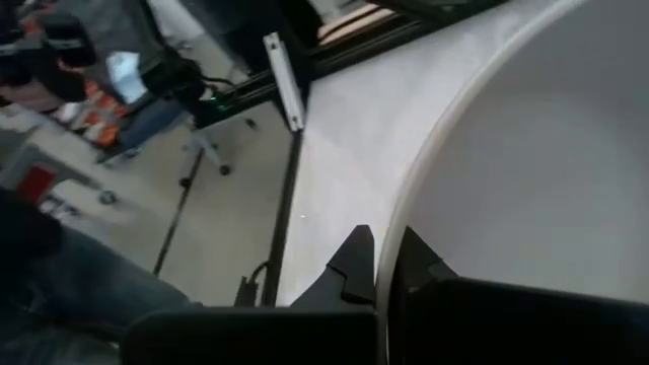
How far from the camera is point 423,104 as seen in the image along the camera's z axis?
41.7 centimetres

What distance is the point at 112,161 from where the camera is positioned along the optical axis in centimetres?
316.3

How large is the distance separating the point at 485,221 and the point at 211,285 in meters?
1.69

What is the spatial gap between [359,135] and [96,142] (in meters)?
3.29

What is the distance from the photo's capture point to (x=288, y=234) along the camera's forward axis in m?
0.41

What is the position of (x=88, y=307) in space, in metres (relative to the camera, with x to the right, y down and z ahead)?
(-0.478, 0.251, 0.655)

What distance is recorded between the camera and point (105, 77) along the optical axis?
195.1 centimetres

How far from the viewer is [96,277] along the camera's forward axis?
0.67 metres

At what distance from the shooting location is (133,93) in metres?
1.94

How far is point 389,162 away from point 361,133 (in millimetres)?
74

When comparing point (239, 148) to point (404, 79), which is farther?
point (239, 148)

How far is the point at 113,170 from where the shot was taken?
3083mm

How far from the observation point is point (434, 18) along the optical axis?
47.1 cm

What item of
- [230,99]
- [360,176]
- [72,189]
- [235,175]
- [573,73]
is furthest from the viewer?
[72,189]

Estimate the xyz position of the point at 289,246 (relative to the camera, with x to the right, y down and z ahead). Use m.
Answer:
(-0.043, 0.076, 0.397)

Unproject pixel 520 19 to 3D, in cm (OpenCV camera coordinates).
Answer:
(25.0, -20.9, 41.4)

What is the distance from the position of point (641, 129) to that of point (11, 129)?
12.294ft

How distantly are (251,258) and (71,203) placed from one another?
222.7cm

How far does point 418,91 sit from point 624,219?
0.33m

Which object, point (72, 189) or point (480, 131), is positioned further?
point (72, 189)

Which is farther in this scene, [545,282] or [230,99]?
[230,99]

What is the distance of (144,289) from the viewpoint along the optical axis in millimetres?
750

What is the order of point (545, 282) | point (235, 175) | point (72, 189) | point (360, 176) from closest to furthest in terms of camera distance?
point (545, 282)
point (360, 176)
point (235, 175)
point (72, 189)
